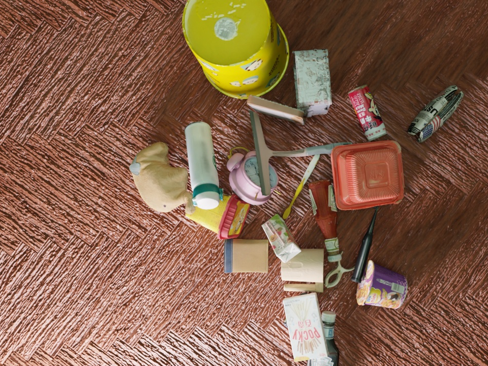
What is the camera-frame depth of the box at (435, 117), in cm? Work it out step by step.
Edges: (410, 134), (457, 87)
True size parallel to the image plane ≈ 16.6 cm
Apparent size = sqrt((457 - 410)^2 + (134 - 87)^2) = 66 px
Focal length ≈ 470 px
Depth = focal length * true size / apparent size = 470 * 16.6 / 66 = 118.2 cm
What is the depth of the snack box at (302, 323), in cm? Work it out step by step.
Edges: (299, 295), (311, 359)
True size parallel to the image plane ≈ 16.2 cm
Apparent size = sqrt((311 - 299)^2 + (359 - 295)^2) = 65 px
Depth = focal length * true size / apparent size = 470 * 16.2 / 65 = 117.1 cm
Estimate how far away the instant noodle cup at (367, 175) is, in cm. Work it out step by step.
Edges: (332, 175), (403, 175)
True size parallel to the image plane ≈ 17.4 cm
Apparent size = 403 - 332 = 71 px
Depth = focal length * true size / apparent size = 470 * 17.4 / 71 = 115.2 cm
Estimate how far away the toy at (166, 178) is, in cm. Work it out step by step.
Edges: (154, 143), (187, 213)
True size parallel to the image plane ≈ 19.3 cm
Apparent size = sqrt((187 - 154)^2 + (213 - 143)^2) = 77 px
Depth = focal length * true size / apparent size = 470 * 19.3 / 77 = 117.8 cm
